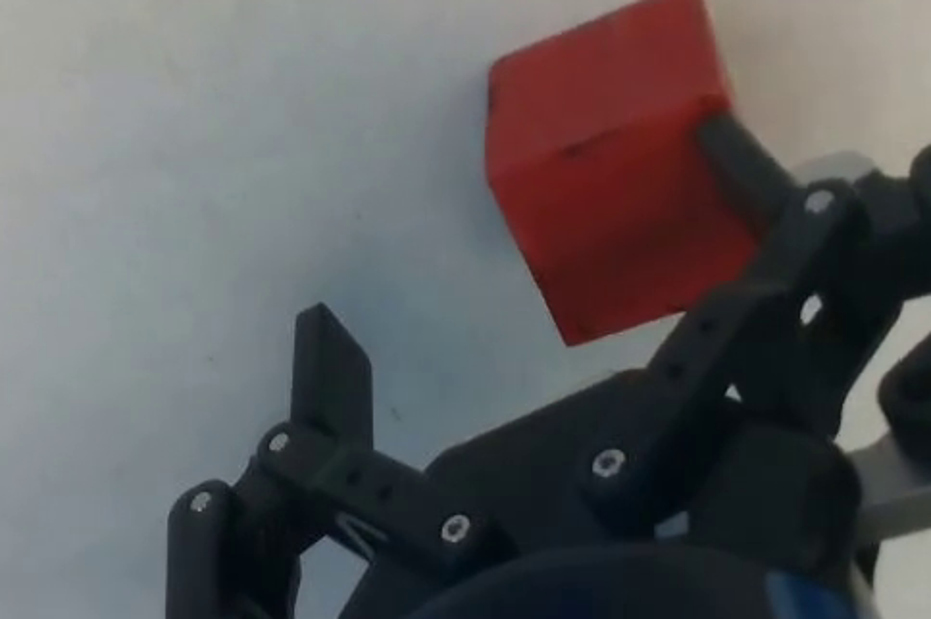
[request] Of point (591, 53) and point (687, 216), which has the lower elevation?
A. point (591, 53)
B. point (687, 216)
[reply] A
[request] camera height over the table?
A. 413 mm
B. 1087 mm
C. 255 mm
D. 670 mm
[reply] C
